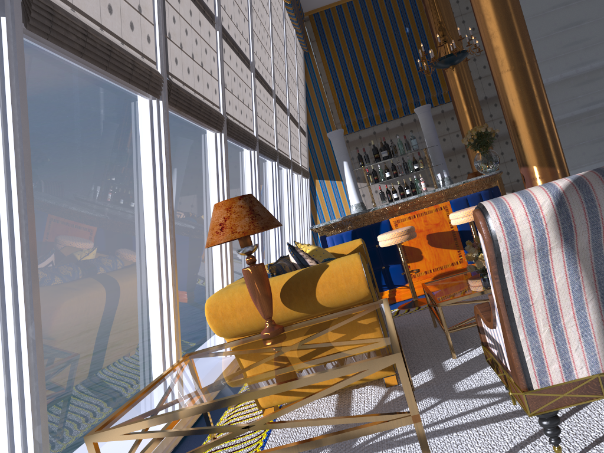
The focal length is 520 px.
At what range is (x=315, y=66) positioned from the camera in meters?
12.3

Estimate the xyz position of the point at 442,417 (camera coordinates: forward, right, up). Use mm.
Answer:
(2521, 621, -895)

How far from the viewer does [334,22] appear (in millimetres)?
12090

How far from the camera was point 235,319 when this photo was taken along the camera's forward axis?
9.99 feet

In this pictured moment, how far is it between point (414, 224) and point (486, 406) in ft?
11.0

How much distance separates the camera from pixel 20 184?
199cm

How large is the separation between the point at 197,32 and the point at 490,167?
348 cm

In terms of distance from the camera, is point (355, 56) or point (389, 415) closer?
point (389, 415)

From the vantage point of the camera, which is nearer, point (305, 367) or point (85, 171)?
point (305, 367)

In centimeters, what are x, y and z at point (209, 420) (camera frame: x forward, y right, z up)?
(310, -61, -111)

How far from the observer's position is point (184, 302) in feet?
71.9

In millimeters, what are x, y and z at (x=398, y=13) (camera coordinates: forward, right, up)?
(11937, 1941, 4978)

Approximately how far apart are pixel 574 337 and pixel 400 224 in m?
3.99

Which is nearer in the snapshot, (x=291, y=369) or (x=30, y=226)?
(x=30, y=226)

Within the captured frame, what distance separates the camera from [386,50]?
11999 mm

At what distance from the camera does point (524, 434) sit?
7.02 feet

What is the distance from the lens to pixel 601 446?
1893 millimetres

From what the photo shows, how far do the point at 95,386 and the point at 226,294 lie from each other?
19.1 m

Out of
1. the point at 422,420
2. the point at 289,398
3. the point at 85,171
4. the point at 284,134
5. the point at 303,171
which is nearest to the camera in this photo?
the point at 422,420

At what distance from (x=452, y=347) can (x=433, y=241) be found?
8.34 feet

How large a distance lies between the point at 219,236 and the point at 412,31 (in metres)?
10.6

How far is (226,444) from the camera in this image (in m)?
3.02

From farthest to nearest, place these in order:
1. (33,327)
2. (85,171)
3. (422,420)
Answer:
(85,171) → (422,420) → (33,327)
